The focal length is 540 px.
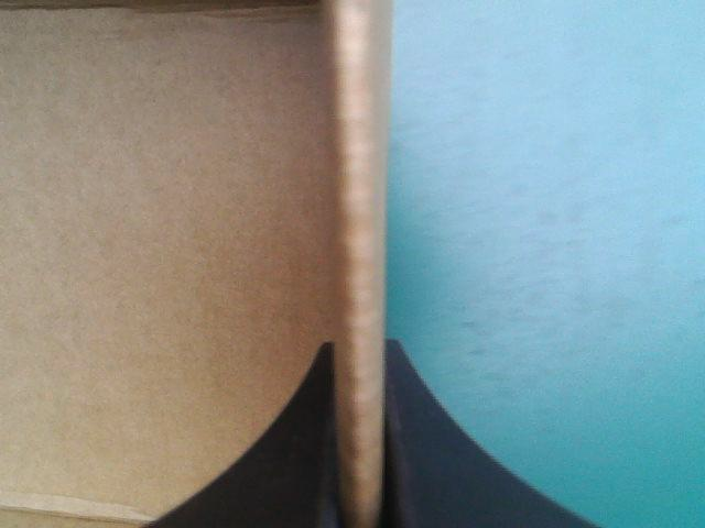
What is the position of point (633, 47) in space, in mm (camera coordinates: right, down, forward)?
(113, -76, 219)

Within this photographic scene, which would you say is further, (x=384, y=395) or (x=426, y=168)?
(x=426, y=168)

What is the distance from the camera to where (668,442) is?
23.3 cm

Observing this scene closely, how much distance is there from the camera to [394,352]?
0.111 meters

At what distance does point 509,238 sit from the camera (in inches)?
9.02

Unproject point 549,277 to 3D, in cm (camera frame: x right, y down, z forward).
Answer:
(8.3, 1.7, 23.0)

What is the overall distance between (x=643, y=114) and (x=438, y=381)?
138 millimetres

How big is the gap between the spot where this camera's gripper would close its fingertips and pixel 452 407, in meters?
0.129

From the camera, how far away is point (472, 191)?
0.749 feet

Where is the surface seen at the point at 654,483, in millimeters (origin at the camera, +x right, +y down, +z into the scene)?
(130, 105, 235)

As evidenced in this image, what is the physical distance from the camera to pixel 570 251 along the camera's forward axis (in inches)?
8.99

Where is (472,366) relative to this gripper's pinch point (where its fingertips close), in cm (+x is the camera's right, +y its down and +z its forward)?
(5.1, 2.3, 11.3)

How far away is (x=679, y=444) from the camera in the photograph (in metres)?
0.233

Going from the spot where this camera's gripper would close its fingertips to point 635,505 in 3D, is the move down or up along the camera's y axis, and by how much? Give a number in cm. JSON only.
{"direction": "down", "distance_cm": 8.3}

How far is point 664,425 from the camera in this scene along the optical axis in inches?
9.15

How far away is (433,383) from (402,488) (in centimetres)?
17.5

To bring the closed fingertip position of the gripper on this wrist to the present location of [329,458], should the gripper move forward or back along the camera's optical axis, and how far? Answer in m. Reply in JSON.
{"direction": "back", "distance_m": 0.047}

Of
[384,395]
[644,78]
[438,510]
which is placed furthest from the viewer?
[644,78]

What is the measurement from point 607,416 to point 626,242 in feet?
0.244

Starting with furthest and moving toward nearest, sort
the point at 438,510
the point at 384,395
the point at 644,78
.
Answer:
the point at 644,78 → the point at 384,395 → the point at 438,510

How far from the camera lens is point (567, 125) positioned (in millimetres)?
223

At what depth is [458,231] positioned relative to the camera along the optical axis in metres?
0.230

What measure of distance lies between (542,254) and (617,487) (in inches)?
4.19

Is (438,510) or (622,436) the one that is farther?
(622,436)

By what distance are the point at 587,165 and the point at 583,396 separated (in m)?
0.098

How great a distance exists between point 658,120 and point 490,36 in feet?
0.247

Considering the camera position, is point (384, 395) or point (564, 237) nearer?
point (384, 395)
